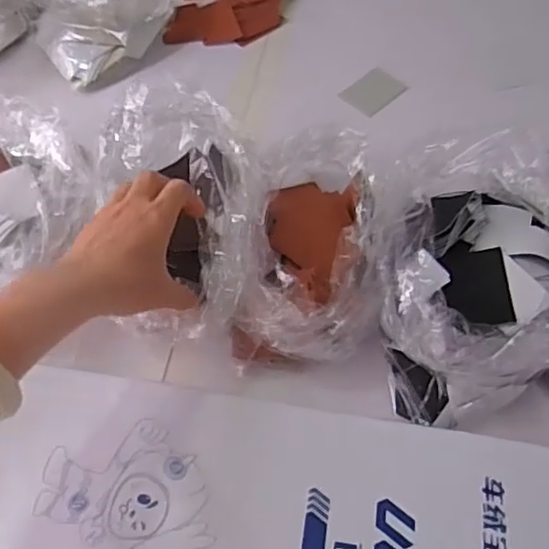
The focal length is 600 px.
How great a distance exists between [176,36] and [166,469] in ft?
1.65

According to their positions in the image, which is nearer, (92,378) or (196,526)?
(196,526)

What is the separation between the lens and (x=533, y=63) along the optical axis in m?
0.70

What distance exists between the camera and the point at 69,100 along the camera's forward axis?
2.048 ft

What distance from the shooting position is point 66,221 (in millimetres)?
464

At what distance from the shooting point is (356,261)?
1.521 feet

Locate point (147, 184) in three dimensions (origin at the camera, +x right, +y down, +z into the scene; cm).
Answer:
(-9.4, -6.7, 45.1)

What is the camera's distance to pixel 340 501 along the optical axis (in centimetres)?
41.4

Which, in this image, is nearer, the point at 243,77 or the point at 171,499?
the point at 171,499

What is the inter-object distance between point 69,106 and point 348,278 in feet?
1.15

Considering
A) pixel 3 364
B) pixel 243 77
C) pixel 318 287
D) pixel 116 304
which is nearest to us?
pixel 3 364

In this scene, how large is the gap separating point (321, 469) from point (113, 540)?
5.60 inches

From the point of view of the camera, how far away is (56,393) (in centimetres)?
45.1

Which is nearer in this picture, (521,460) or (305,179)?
(521,460)

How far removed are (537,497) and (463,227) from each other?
20.4 centimetres

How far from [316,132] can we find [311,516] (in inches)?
13.13

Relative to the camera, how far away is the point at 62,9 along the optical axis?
27.11 inches

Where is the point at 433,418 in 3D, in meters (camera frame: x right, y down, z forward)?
(0.119, 0.108, 0.450)

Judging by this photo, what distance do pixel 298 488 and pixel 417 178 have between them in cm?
26.7

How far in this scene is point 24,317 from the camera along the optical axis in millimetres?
330

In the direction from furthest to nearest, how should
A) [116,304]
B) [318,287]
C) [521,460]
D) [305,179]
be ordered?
1. [305,179]
2. [318,287]
3. [521,460]
4. [116,304]

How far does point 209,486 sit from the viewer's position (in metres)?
0.42

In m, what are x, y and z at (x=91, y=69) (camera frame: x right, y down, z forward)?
(-0.197, -0.221, 0.658)
